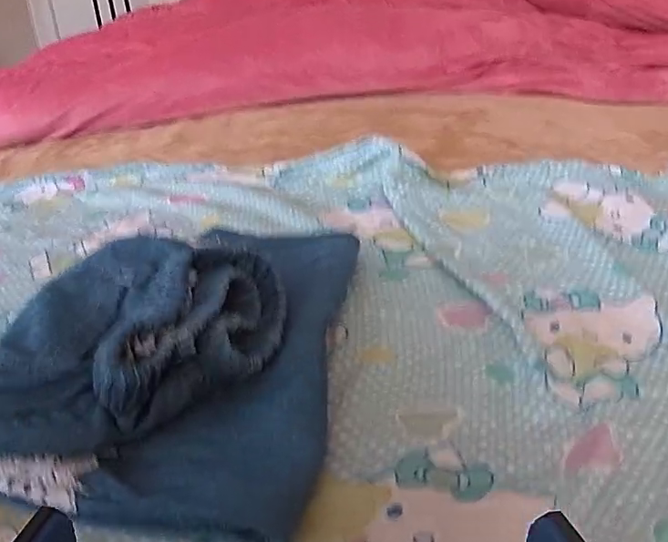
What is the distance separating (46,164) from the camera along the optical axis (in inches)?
26.32

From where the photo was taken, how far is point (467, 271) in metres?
0.370

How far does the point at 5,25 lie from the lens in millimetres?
2685

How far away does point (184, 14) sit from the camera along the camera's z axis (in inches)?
37.05

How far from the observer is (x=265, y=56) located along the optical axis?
75.8cm

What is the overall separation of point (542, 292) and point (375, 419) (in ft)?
0.508

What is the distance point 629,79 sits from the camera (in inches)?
31.43

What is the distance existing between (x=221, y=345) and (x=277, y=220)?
0.682 ft

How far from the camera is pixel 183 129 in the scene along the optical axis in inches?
27.84

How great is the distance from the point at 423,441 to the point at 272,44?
26.37 inches

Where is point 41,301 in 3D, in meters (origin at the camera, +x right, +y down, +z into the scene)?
(-0.172, 0.013, 0.299)

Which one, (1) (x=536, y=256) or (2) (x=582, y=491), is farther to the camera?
(1) (x=536, y=256)

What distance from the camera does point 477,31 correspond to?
0.789m

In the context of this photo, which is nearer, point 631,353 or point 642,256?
point 631,353

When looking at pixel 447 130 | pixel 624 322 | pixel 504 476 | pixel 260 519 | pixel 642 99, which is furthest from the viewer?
pixel 642 99

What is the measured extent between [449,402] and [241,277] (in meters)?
0.127

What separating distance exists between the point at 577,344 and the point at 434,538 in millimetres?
155

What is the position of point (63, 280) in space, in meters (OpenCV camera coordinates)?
(-0.167, 0.001, 0.319)

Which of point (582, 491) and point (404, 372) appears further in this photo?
point (404, 372)

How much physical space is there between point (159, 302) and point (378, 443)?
127 millimetres

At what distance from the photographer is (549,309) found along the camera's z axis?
33.1cm

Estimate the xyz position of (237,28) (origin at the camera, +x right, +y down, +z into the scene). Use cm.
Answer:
(-13.9, -37.4, 78.8)

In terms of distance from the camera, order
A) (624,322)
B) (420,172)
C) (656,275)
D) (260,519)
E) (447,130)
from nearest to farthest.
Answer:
(260,519)
(624,322)
(656,275)
(420,172)
(447,130)
